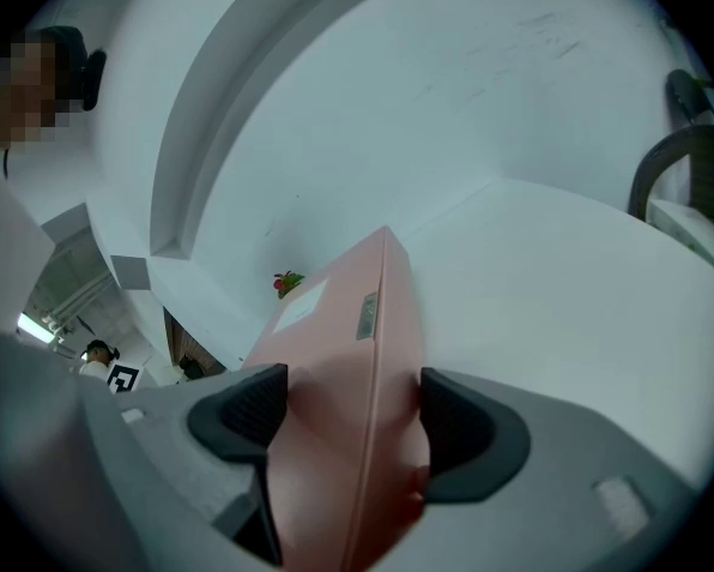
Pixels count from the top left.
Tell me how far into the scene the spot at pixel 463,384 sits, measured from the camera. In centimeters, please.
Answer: 6.2 centimeters
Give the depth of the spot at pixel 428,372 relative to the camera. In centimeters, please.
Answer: 8.2 centimeters
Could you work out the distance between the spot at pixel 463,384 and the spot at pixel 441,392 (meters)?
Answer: 0.010 meters
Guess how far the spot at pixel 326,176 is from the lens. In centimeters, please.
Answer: 43.6 centimeters
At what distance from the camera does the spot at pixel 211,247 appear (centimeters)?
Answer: 70.0 centimeters
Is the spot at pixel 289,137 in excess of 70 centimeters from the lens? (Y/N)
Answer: N
